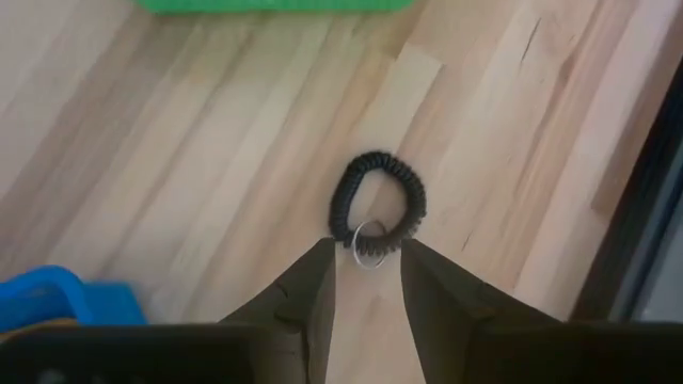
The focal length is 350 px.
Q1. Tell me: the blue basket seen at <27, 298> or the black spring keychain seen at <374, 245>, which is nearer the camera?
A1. The blue basket.

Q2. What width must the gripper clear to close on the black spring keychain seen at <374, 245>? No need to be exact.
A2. Around 5 cm.

